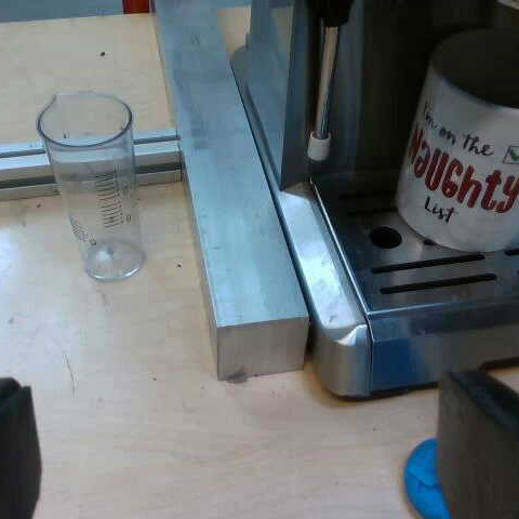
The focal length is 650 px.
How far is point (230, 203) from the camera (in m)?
0.414
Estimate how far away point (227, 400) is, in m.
0.376
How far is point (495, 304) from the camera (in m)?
0.351
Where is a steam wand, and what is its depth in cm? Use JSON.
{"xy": [323, 92], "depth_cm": 36.6}
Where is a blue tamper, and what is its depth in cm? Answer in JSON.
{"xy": [428, 480], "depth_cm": 32.7}
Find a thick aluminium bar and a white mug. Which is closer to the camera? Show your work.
Thick aluminium bar: at (228, 205), depth ≈ 41.2 cm
White mug: at (483, 162), depth ≈ 33.1 cm
Comparison: 33.1 < 41.2
Answer: white mug
